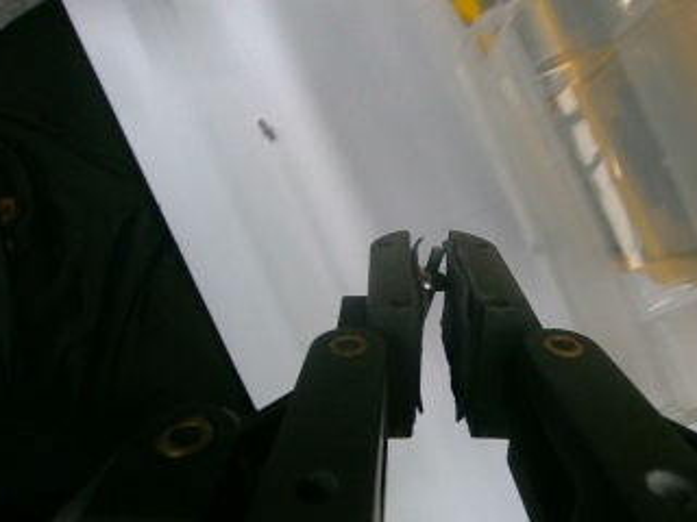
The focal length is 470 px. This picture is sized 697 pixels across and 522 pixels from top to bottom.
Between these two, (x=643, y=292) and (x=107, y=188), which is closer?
(x=643, y=292)

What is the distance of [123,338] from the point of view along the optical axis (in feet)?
1.586

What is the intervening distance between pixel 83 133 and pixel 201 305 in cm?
20.1

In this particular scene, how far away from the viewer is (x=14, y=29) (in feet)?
1.591

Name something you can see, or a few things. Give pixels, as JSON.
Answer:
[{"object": "tiny screw", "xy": [432, 268]}]

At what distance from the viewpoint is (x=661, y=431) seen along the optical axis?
2.11 inches

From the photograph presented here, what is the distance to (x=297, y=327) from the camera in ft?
1.374

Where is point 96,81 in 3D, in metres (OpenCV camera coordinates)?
(-0.239, -0.172, 0.473)

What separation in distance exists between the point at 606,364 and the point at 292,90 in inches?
15.36

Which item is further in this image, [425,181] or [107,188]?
[107,188]

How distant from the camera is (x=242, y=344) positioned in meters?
0.424

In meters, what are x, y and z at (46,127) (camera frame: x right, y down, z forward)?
(-0.287, -0.128, 0.477)

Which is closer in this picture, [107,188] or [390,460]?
[390,460]

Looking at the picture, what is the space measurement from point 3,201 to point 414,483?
44.9cm

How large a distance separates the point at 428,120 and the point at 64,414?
43.8 centimetres

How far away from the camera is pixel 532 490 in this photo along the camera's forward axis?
6.8cm

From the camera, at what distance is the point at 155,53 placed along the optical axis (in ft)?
1.381

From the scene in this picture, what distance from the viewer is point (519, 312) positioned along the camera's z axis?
78mm
